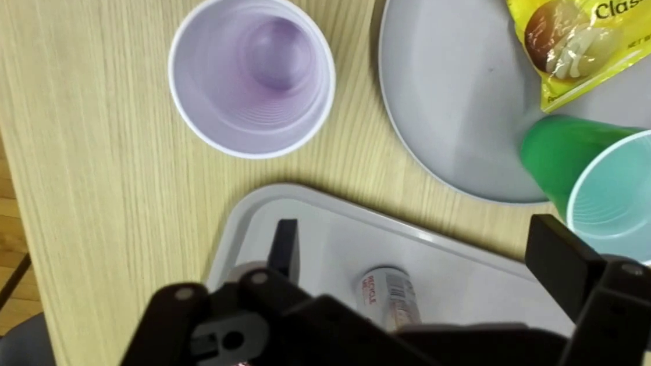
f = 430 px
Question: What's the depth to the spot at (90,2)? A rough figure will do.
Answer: Its depth is about 13 inches.

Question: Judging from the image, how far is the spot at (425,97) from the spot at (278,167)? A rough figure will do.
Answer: Best guess: 5 inches.

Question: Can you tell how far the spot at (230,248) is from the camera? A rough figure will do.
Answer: Its depth is about 15 inches.

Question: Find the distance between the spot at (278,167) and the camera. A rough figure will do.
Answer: 15 inches or so.

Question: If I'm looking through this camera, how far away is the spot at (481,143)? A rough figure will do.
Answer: Approximately 14 inches.

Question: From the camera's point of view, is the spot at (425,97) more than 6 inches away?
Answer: yes

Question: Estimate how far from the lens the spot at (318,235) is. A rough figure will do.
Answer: The spot at (318,235) sits about 15 inches away.

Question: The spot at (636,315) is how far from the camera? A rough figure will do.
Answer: 4 inches, roughly.

